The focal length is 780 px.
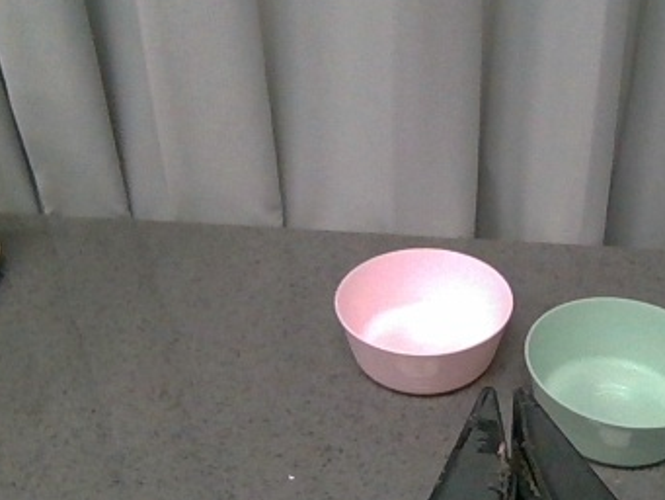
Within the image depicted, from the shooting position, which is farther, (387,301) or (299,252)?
(299,252)

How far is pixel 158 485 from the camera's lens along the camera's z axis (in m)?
0.46

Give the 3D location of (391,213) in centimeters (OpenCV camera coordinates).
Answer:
(5.2, -3.2, 67.8)

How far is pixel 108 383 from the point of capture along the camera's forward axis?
21.32 inches

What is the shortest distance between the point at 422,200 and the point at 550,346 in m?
0.21

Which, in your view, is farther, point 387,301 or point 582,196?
point 582,196

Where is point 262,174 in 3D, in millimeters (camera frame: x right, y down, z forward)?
(-60, -66, 687)

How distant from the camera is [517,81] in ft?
2.01

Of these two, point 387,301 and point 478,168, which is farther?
point 478,168

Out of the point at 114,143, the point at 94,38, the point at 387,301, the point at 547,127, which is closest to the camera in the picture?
the point at 387,301

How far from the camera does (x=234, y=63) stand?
0.63 m

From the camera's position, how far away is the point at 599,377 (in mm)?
500

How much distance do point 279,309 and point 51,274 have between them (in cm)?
20.2

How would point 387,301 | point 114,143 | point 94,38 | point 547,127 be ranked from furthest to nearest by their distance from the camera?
point 114,143 > point 94,38 > point 547,127 > point 387,301

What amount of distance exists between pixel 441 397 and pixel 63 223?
408mm

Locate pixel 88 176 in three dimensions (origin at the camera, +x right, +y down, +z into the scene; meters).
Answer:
(-0.214, -0.065, 0.716)

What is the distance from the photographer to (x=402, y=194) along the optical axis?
66.1 cm

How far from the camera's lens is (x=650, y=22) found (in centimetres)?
57.5

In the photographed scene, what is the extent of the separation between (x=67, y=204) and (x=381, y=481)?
1.423ft

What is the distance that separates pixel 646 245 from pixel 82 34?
0.51 m

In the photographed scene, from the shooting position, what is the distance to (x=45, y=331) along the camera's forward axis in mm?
597

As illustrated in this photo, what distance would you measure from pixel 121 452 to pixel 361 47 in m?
0.34

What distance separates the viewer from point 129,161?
717mm
